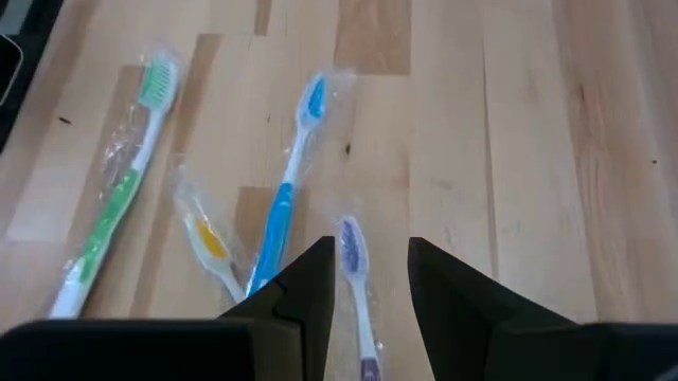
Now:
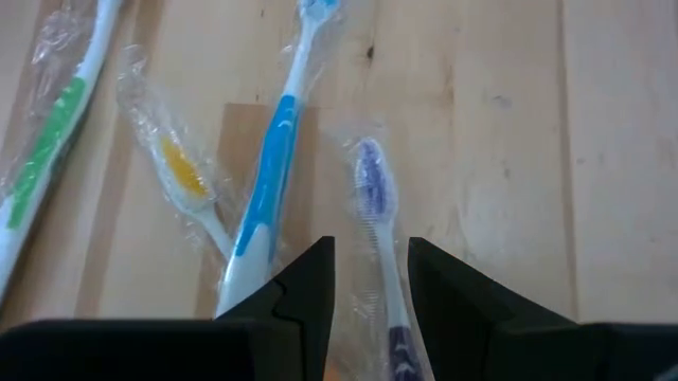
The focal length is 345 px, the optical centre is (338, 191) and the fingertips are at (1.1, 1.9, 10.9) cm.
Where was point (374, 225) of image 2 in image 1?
[352, 281]
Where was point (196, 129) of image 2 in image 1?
[219, 207]
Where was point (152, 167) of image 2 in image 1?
[185, 237]
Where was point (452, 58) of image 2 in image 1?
[409, 152]
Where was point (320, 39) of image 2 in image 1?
[310, 140]
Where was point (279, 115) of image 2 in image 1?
[279, 198]
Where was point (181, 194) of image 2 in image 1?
[208, 257]
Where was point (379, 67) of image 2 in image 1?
[354, 160]
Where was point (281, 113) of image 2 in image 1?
[281, 196]
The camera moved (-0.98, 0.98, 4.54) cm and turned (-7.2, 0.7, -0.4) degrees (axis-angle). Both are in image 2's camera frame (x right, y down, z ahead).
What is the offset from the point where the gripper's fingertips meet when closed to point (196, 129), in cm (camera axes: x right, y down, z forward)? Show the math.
Same point in image 1: (219, 207)
Lens distortion: small
Corrected for the turn = (219, 207) rotated by (7.2, -0.7, 0.4) degrees = (214, 163)
Shift in y = 163 - 129 = 34 px
Pixels from centre = 163 - 191 = -28 px
Depth = (focal length * move down - pixels from centre * move ahead) / shift = (345 * 0.98 - (-28) * 4.54) / 34 = (338.1 - (-127.12)) / 34 = 465.22 / 34 = 13.7 cm
Right of the camera = (x - centre x) * depth / focal length = (196 - 338) * 13.7 / 345 = -5.6 cm
Down from the camera = (y - centre y) * depth / focal length = (129 - 191) * 13.7 / 345 = -2.5 cm
Offset = (right, down, depth) - fingertips = (-5.6, -2.5, 13.7) - (1.1, 1.9, 10.9) = (-6.7, -4.4, 2.8) cm
Between the fingers? no
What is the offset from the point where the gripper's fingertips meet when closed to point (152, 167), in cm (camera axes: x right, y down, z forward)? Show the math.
Same point in image 1: (185, 237)
Lens distortion: small
Corrected for the turn = (185, 237) rotated by (7.2, -0.7, 0.4) degrees = (181, 192)
Shift in x = 181 - 152 = 29 px
Pixels from centre = 181 - 338 = -157 px
Depth = (focal length * move right - pixels from centre * move ahead) / shift = (345 * (-0.98) - (-157) * 4.54) / 29 = (-338.1 - (-712.78)) / 29 = 374.68 / 29 = 12.9 cm
Right of the camera = (x - centre x) * depth / focal length = (152 - 338) * 12.9 / 345 = -7.0 cm
Down from the camera = (y - centre y) * depth / focal length = (167 - 191) * 12.9 / 345 = -0.9 cm
Offset = (right, down, depth) - fingertips = (-7.0, -0.9, 12.9) - (1.1, 1.9, 10.9) = (-8.1, -2.8, 2.0) cm
Between the fingers? no
